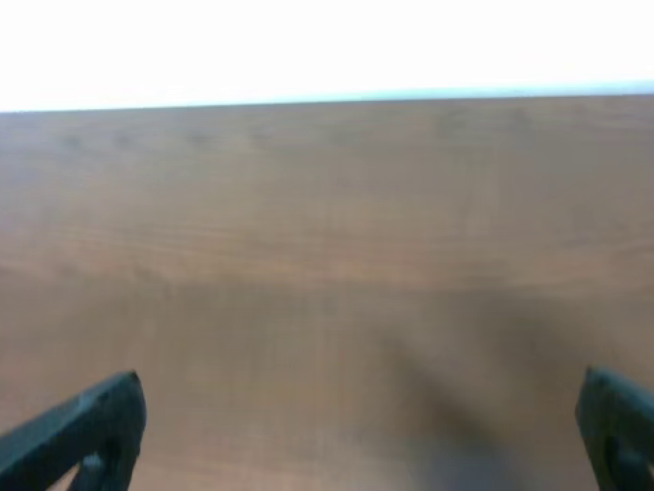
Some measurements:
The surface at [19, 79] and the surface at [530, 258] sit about 31 in from each other.
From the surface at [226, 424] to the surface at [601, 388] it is 11 in.
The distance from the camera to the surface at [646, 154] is 17 in.
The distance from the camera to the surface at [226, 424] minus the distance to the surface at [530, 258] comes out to -2 in.
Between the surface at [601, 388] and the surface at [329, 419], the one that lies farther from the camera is the surface at [329, 419].
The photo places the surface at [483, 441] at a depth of 11 in.
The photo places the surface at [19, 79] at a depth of 28 in.
